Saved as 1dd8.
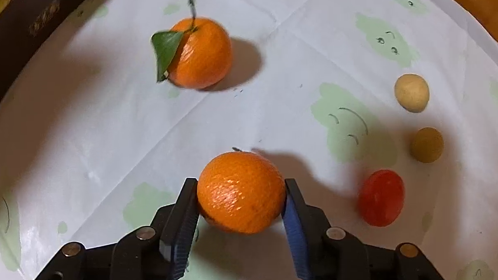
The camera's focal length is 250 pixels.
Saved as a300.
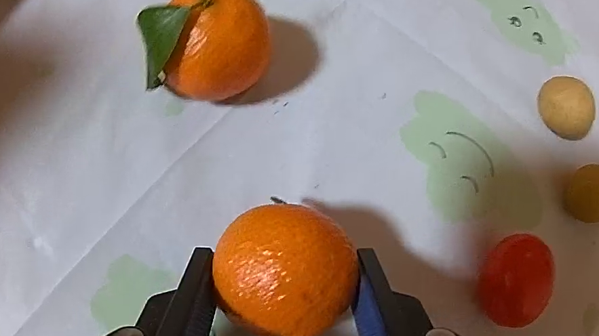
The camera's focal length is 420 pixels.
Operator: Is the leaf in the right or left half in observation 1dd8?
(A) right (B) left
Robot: B
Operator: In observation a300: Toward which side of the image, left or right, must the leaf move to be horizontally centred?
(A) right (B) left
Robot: A
